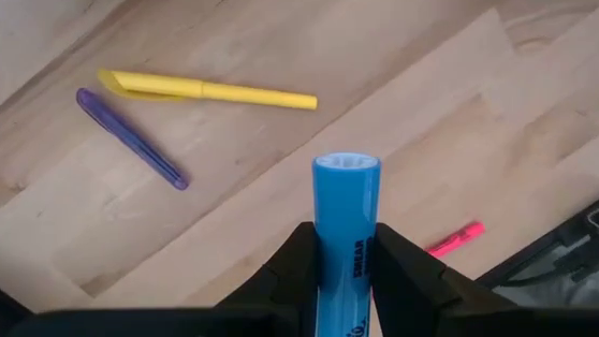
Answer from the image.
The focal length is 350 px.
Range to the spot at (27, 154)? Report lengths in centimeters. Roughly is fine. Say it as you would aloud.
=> Twenty-four centimetres
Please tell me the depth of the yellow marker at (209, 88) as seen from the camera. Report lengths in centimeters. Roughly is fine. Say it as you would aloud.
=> Twenty-three centimetres
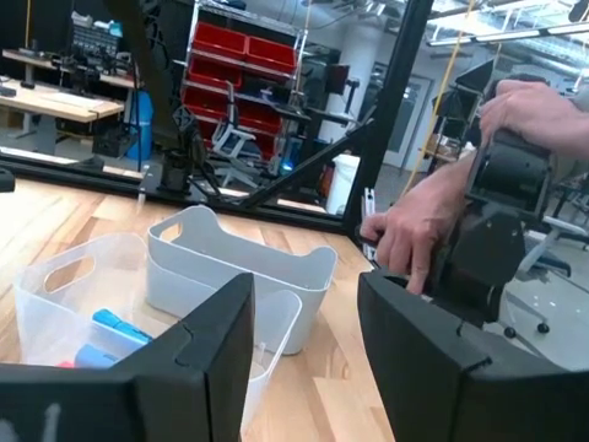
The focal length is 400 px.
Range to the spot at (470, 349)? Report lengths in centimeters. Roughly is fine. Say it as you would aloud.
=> Seven centimetres
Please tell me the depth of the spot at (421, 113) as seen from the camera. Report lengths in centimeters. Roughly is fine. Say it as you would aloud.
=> Four hundred fifty-seven centimetres
